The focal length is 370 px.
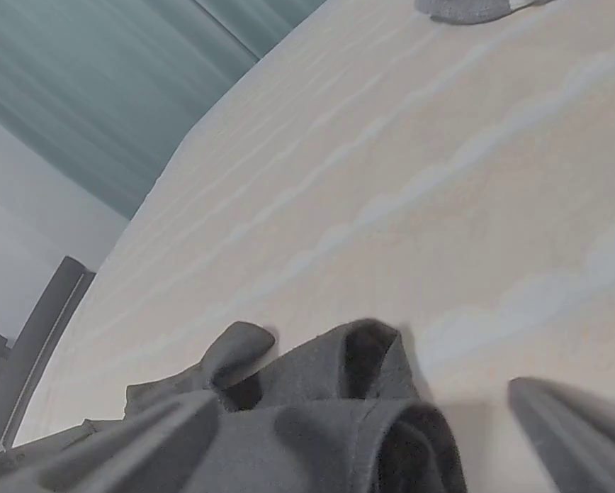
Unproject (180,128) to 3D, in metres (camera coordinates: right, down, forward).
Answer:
(-0.696, -0.618, 1.884)

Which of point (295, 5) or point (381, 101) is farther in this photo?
point (295, 5)

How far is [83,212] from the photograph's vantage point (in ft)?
7.62

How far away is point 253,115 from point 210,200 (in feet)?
0.68

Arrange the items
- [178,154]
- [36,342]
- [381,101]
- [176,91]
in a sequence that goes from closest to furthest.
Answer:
[381,101] < [178,154] < [176,91] < [36,342]

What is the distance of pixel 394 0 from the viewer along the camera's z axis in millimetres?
390

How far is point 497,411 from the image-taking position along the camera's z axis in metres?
0.09

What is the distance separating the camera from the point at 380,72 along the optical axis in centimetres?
27.5

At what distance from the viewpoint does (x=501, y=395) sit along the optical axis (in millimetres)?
87

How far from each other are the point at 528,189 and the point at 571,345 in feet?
0.19

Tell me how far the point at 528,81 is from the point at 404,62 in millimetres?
134

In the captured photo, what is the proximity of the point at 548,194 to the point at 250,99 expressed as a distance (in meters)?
0.72

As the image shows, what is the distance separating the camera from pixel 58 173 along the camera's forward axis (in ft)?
7.39

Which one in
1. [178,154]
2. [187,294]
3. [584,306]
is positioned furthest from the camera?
[178,154]

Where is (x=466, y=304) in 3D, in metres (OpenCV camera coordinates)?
(0.051, 0.019, 0.111)

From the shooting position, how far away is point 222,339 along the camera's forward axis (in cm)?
18.6

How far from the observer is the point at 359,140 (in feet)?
0.76

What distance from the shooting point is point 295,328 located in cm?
17.3

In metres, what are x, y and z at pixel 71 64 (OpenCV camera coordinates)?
(-1.281, -0.917, 1.641)

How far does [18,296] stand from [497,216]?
281.4 cm

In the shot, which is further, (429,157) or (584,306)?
(429,157)

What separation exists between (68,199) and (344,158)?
2.63 metres

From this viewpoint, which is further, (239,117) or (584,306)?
(239,117)
